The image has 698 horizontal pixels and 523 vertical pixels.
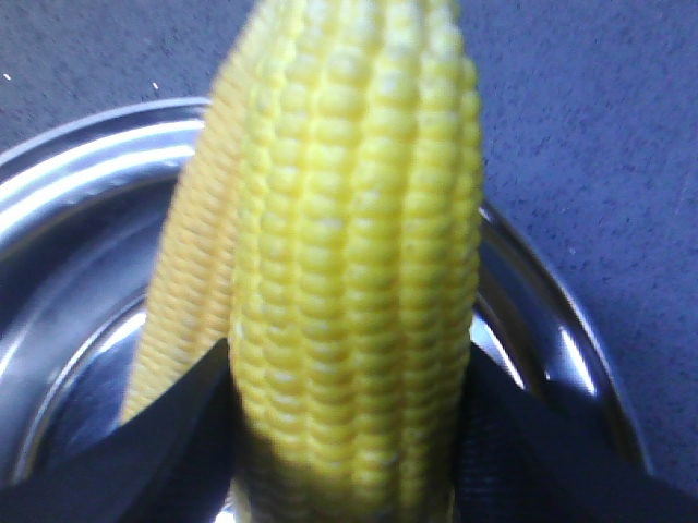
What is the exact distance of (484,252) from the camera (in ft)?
0.488

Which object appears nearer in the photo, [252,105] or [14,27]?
[252,105]

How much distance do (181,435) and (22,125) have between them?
349mm

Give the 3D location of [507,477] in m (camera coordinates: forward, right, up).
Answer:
(0.070, 0.020, -0.030)

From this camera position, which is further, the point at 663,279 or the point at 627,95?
the point at 627,95

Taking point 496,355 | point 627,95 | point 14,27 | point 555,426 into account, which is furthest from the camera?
point 14,27

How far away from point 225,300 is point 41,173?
0.348ft

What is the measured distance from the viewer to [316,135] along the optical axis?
8.0 centimetres

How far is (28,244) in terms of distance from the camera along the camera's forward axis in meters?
0.182

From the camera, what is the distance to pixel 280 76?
0.271 ft

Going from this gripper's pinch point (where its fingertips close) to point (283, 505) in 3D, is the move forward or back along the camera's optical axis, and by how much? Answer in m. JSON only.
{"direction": "back", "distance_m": 0.025}

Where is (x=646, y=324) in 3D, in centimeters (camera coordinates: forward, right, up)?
(26.3, 14.1, -3.9)

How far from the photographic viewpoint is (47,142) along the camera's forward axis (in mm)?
172

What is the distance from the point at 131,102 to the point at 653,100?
12.28 inches

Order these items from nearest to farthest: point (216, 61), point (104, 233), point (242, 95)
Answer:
1. point (242, 95)
2. point (104, 233)
3. point (216, 61)

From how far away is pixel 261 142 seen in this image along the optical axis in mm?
86

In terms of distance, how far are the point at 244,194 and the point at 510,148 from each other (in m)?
0.244

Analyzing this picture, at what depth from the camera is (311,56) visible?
80 mm

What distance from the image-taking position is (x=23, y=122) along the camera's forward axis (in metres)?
0.353

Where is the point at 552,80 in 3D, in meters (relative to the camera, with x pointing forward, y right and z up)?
(0.320, 0.117, 0.096)

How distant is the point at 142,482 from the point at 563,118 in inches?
11.86

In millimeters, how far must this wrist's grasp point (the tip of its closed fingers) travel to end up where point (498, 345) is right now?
52

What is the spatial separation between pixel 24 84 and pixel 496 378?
0.385 meters

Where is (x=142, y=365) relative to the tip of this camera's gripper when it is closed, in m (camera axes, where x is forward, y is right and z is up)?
(0.001, -0.047, 0.003)

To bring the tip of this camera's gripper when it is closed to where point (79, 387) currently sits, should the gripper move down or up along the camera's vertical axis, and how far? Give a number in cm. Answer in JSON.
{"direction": "down", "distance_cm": 2.8}

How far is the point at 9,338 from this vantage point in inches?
7.83

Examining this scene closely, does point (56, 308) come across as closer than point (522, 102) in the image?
Yes
